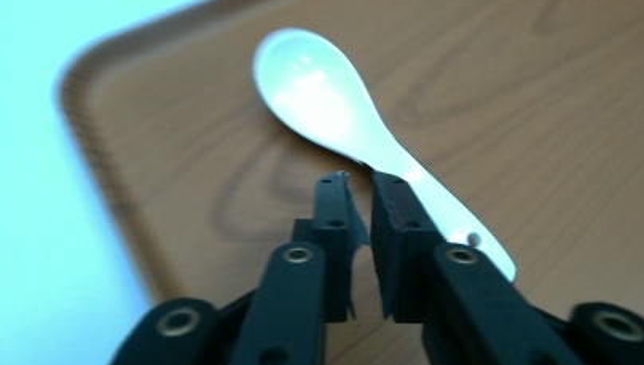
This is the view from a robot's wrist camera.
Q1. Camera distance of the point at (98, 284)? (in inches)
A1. Close to 5.0 inches.

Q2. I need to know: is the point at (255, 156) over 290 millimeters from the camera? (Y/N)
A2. N.

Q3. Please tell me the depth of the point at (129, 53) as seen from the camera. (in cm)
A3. Maybe 18.0 centimeters.

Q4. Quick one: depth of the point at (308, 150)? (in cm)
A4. Estimated at 15.4 centimeters.

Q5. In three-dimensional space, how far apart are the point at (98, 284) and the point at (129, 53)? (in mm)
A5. ~118 millimeters

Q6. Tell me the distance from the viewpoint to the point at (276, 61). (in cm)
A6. The depth is 15.3 centimeters.

